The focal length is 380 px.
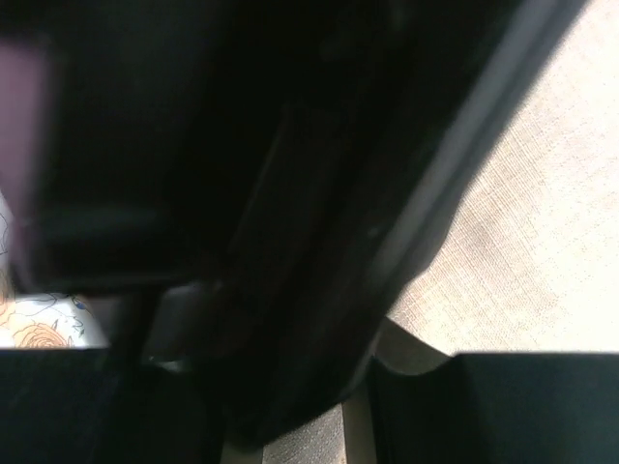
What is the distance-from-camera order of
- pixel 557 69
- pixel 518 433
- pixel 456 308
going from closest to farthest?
1. pixel 518 433
2. pixel 557 69
3. pixel 456 308

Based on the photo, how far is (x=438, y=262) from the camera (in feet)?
0.480

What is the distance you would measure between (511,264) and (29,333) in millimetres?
214

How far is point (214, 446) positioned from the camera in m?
0.061

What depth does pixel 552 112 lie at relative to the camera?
0.426 feet

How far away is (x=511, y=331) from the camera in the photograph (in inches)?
5.87

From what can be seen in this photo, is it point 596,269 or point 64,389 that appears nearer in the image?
point 64,389

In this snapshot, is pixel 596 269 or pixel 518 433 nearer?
pixel 518 433

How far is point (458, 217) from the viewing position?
14.1 cm

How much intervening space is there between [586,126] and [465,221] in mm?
51

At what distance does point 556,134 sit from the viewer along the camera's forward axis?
13.1 cm

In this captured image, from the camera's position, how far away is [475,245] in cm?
14.3

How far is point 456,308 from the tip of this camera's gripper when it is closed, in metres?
0.060

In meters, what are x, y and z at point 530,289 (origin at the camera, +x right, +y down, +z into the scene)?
(0.085, 0.020, 0.145)

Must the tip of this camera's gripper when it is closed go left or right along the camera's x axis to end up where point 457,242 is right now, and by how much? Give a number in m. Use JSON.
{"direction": "right", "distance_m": 0.058}

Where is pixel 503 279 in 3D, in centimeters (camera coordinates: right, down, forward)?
(7.4, 1.7, 14.5)

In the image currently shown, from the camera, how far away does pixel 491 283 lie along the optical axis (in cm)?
14.6

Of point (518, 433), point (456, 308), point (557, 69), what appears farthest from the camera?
point (456, 308)

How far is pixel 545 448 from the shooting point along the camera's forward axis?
2.9 cm

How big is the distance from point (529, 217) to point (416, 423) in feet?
0.387

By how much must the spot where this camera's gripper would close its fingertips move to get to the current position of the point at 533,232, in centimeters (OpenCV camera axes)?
(8.4, -2.1, -1.0)

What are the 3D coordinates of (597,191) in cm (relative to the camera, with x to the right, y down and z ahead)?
(10.2, -1.6, 13.4)

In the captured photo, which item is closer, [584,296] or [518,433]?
[518,433]

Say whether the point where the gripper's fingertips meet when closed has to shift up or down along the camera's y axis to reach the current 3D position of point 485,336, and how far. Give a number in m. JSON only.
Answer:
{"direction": "down", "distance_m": 0.021}

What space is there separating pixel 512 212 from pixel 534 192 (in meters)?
0.010

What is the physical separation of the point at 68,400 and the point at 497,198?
0.142 meters
